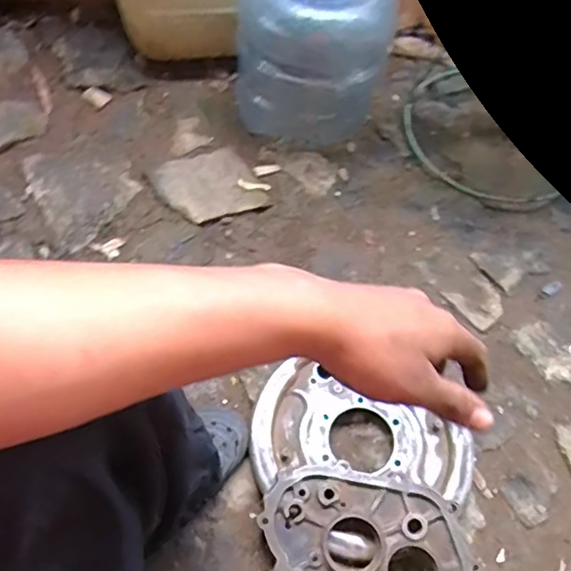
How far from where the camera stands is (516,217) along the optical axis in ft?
3.441

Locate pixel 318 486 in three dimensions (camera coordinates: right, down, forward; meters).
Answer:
(0.041, 0.256, 0.707)

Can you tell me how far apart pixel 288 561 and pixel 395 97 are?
87.8 cm

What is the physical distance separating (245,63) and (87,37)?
348mm

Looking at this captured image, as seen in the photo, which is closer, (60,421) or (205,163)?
(60,421)

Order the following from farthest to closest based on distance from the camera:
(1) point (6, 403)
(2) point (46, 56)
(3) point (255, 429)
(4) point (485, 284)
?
1. (2) point (46, 56)
2. (4) point (485, 284)
3. (3) point (255, 429)
4. (1) point (6, 403)

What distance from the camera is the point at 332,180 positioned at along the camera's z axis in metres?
1.038

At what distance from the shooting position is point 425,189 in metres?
1.056

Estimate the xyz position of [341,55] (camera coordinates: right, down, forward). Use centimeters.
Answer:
(8.5, -35.7, 92.4)

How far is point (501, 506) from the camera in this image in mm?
802

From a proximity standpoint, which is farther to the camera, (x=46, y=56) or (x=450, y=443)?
(x=46, y=56)

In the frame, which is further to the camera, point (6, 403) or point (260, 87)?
point (260, 87)

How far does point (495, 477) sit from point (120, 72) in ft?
3.158

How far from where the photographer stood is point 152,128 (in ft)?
3.408

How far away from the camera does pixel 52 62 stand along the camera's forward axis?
1.087 metres

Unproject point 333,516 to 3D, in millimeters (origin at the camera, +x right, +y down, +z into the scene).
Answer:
(60, 290, 697)

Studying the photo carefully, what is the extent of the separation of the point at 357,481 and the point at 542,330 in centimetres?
42.8

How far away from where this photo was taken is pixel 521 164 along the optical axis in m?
1.115

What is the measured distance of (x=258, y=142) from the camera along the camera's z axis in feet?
3.506

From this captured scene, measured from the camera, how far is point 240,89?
1.099 metres

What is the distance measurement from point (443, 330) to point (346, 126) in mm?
800

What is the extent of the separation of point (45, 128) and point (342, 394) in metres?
0.703

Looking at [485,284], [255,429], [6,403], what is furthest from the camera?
[485,284]
